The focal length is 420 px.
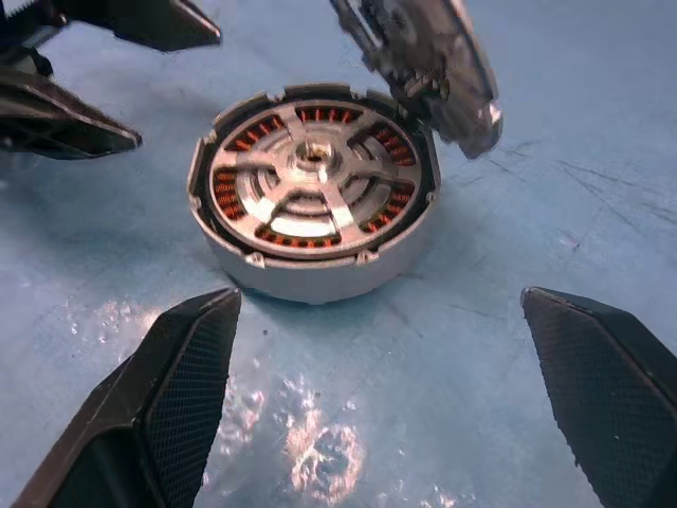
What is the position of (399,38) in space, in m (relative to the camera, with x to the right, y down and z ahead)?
(0.021, -0.070, 0.133)

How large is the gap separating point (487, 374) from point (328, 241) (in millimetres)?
73

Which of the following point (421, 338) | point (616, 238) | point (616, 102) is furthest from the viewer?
point (616, 102)

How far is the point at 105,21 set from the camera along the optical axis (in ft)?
0.61

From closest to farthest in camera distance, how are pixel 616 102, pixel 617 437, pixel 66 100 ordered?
pixel 617 437 → pixel 66 100 → pixel 616 102

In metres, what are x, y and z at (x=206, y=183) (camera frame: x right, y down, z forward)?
(-0.048, -0.027, 0.158)

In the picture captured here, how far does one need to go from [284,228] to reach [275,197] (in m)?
0.01

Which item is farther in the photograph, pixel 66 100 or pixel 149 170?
pixel 149 170

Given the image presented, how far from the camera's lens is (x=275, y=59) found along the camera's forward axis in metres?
0.25

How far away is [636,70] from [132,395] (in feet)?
0.99

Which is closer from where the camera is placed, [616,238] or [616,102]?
[616,238]

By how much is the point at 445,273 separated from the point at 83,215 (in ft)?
0.53

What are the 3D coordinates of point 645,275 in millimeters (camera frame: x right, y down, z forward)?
(127, 8, 169)

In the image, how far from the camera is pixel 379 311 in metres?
0.16

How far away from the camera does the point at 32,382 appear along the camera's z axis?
146 mm

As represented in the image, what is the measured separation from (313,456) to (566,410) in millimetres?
80

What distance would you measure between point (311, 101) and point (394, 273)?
0.282 feet

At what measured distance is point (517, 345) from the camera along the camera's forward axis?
0.15 m

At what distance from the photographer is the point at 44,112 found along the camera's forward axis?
125 mm

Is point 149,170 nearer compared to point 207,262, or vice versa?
point 207,262

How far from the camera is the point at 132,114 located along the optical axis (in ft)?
0.73

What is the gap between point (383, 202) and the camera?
0.15 m

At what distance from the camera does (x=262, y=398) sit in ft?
0.47
